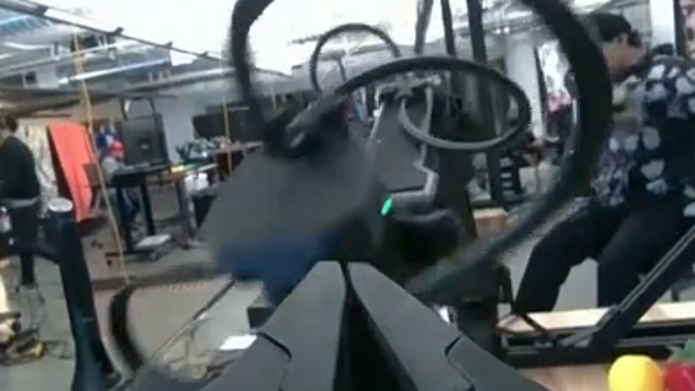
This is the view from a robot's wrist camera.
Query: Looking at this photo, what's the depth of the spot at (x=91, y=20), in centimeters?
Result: about 500 centimeters
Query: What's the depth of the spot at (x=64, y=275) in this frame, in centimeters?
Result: about 288 centimeters
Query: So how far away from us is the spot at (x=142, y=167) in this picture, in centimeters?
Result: about 518 centimeters
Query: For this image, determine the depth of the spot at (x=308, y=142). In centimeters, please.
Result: about 20 centimeters
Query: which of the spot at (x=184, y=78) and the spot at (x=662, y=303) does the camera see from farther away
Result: the spot at (x=184, y=78)
